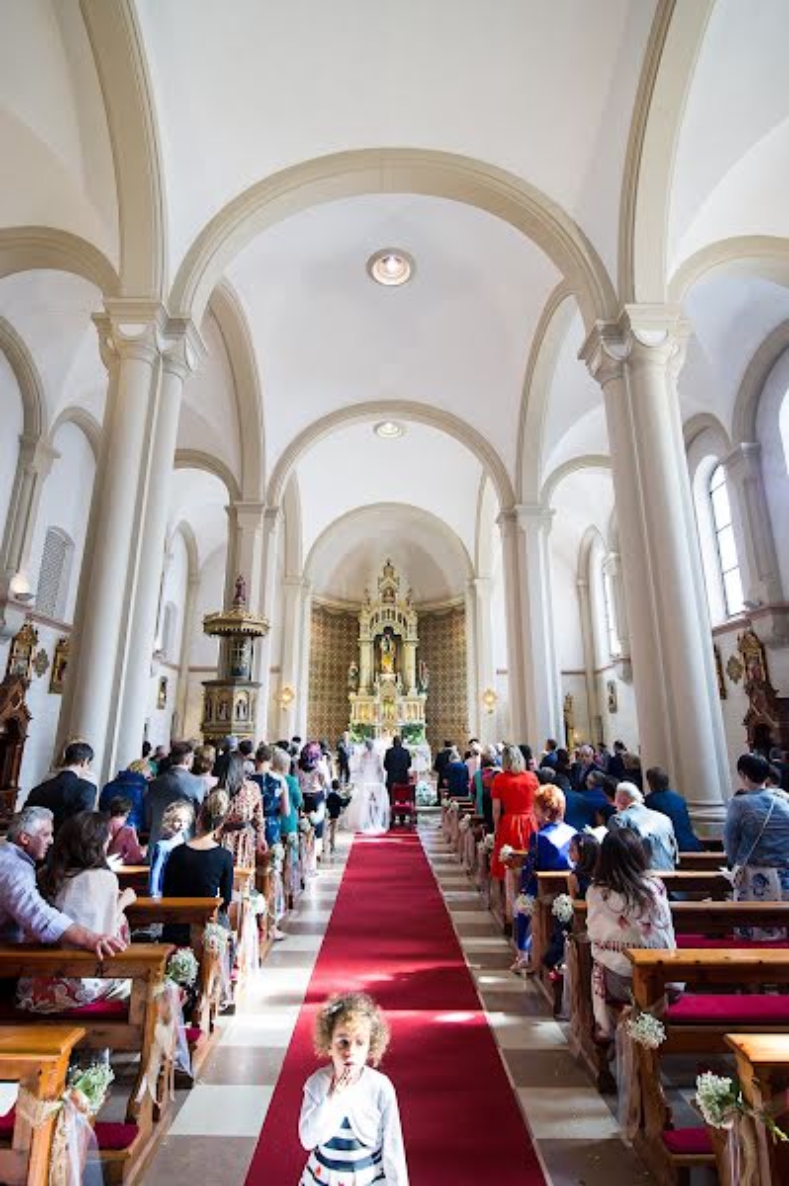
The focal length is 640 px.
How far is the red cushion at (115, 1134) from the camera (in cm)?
223.1
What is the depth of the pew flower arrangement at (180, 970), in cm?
275.1
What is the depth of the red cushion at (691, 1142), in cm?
219.1
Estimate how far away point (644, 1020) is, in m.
2.250
